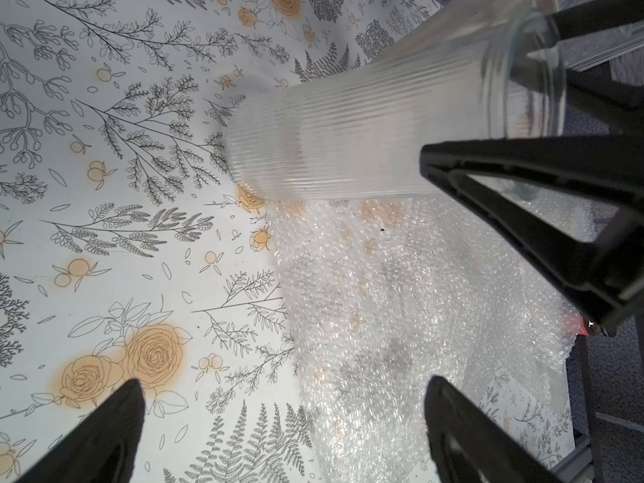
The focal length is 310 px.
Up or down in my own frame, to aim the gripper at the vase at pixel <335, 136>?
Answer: Up.
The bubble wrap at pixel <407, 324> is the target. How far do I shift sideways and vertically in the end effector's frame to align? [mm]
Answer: Right by 151 millimeters, then down by 182 millimeters.
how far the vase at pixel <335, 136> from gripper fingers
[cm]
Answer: Around 14 centimeters.
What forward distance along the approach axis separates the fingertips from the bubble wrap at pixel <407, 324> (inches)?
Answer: Around 8 inches.
